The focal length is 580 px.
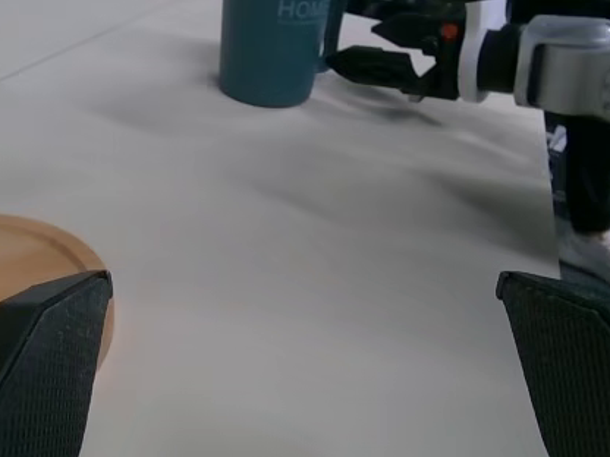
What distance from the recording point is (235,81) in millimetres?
444

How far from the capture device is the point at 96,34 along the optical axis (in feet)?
1.712

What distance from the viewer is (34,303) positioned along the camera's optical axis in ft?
0.245

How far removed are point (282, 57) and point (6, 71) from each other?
21.1cm

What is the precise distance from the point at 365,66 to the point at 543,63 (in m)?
0.133

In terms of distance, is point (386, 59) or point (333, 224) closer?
point (333, 224)

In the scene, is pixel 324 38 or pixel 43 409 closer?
pixel 43 409

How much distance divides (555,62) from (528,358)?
1.159 feet

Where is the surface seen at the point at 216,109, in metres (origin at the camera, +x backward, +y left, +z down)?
(-0.431, 0.066, -0.089)

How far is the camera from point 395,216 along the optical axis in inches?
13.84

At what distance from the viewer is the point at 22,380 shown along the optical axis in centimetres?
6.5

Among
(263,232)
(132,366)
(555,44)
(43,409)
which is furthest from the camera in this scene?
(555,44)

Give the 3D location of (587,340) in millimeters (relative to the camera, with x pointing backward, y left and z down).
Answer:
(-80, -38, 15)

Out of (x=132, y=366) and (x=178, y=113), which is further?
(x=178, y=113)

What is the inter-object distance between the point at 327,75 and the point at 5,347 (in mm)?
489

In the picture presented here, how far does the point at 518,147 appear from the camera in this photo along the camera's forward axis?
1.535ft

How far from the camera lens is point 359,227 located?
1.097 ft

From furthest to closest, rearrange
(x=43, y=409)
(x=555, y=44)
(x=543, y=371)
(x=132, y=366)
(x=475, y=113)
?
1. (x=475, y=113)
2. (x=555, y=44)
3. (x=132, y=366)
4. (x=543, y=371)
5. (x=43, y=409)

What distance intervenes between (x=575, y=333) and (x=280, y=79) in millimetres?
379

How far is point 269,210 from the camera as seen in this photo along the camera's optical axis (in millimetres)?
333

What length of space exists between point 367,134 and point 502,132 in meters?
0.123

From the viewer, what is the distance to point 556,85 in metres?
0.403

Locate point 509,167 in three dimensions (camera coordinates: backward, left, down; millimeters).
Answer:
(-434, -147, -44)
